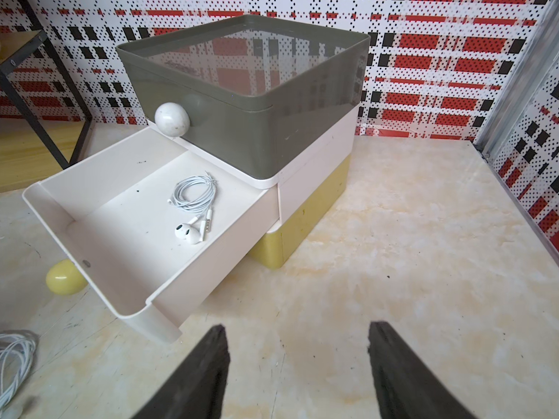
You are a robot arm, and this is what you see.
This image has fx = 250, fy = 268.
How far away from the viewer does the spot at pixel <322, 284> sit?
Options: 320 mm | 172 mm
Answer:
320 mm
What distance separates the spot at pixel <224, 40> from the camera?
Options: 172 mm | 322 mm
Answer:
322 mm
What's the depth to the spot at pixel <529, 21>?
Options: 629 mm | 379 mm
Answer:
379 mm
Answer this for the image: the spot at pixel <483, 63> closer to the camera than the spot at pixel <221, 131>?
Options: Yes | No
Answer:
No
